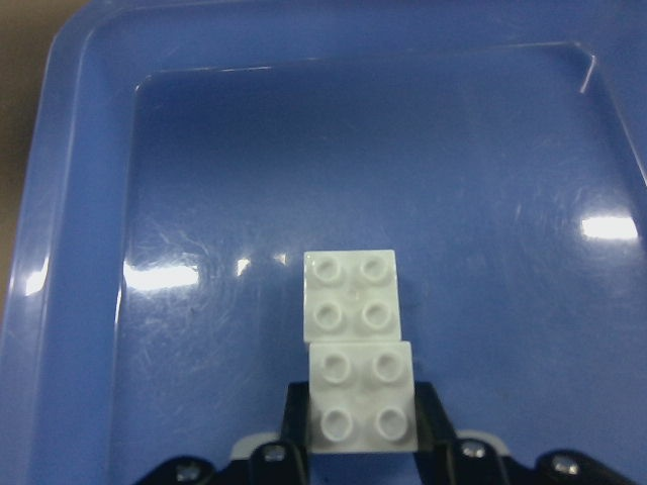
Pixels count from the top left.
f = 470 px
Question: Can you tell how far the point at (x=329, y=94) is from the camera? Reply in plain English.
Answer: Maybe 21.3 centimetres.

Question: Can you tell how far the point at (x=282, y=167) is from the camera? Reply in plain English.
Answer: Maybe 19.8 centimetres.

Question: Can you tell how far the point at (x=402, y=318) is from the camera? Reply in plain English.
Answer: Maybe 17.3 centimetres.

Question: Can you tell how far the point at (x=101, y=325) is from the camera? Reply in plain English.
Answer: Maybe 16.9 centimetres.

Question: Can you tell how far the point at (x=561, y=259) is from the camera? Reply in plain English.
Answer: Maybe 18.2 centimetres.

